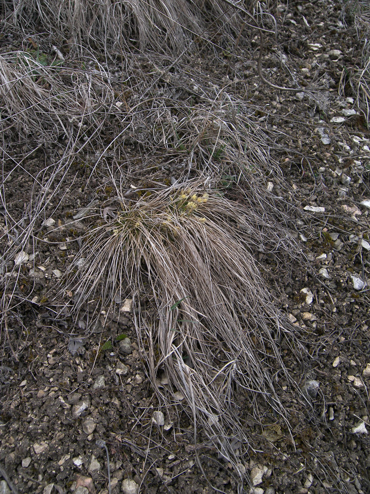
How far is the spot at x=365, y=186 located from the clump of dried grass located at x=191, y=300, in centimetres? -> 36.4
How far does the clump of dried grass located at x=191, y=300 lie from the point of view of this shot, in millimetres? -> 515
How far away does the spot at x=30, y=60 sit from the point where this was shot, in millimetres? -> 613
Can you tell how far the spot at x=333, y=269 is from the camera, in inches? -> 23.0
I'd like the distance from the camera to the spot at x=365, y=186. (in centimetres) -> 66.6
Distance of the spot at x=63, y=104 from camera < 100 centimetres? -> yes
